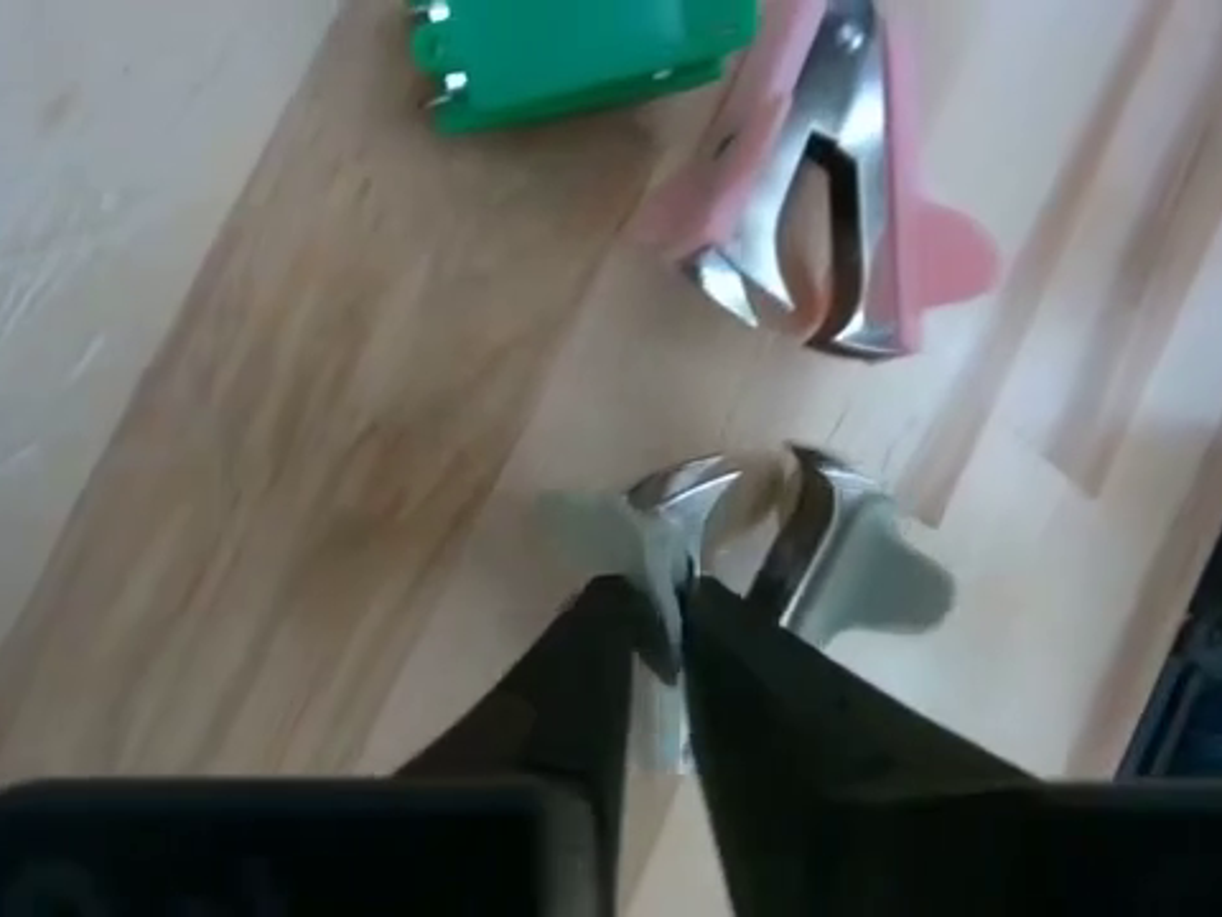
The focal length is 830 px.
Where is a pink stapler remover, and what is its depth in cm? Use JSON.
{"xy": [823, 90], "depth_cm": 11.3}
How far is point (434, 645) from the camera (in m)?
0.118
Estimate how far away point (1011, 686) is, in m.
0.181
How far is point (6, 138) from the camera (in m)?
0.086
